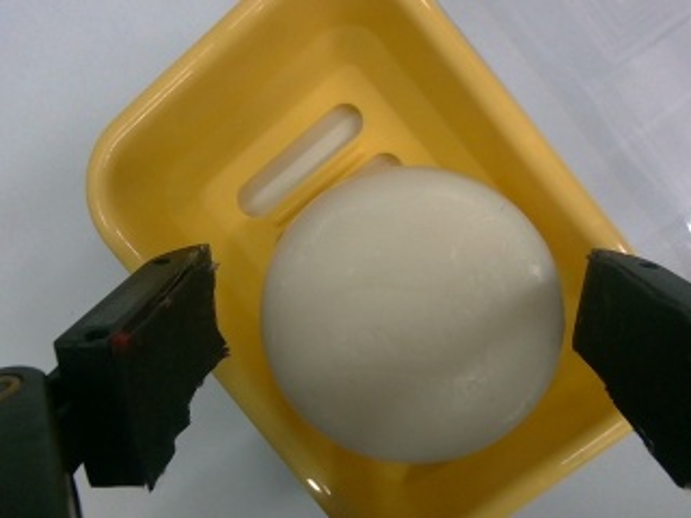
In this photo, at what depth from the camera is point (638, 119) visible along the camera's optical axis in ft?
0.42

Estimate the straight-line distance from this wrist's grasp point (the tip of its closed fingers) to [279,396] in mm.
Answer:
39

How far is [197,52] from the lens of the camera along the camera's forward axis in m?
0.10

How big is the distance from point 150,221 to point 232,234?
2.3 cm

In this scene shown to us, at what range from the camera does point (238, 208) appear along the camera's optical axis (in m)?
0.13

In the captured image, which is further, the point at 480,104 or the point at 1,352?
the point at 1,352

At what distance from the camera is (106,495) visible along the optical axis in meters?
0.16

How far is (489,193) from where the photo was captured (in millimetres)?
99

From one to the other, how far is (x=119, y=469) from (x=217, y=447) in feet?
0.31

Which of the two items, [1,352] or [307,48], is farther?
[1,352]

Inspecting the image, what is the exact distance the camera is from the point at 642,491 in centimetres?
13.8

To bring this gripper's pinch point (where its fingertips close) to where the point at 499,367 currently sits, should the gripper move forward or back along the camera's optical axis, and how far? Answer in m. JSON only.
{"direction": "back", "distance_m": 0.018}

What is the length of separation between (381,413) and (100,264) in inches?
4.21

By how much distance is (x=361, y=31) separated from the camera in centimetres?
11.9

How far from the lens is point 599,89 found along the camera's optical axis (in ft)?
0.42

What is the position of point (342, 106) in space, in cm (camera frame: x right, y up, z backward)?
(-0.1, 4.1, -12.7)

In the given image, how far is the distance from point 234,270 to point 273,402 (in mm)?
39

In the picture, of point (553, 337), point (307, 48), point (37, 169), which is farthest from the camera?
point (37, 169)

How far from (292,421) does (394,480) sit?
34 mm

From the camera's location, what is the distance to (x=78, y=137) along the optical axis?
149 mm

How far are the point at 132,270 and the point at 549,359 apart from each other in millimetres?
94

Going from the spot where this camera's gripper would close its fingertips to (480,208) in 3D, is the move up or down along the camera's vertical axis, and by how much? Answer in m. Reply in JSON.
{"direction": "up", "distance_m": 0.018}

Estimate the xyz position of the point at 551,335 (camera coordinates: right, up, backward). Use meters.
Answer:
(0.039, -0.014, -0.087)

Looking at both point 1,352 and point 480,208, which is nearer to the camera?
point 480,208

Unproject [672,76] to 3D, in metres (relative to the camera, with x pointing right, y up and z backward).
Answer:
(0.090, 0.050, -0.127)

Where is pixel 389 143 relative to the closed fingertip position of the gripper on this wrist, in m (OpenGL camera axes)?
(0.000, 0.039, -0.014)

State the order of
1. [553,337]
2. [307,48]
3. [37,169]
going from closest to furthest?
[553,337], [307,48], [37,169]
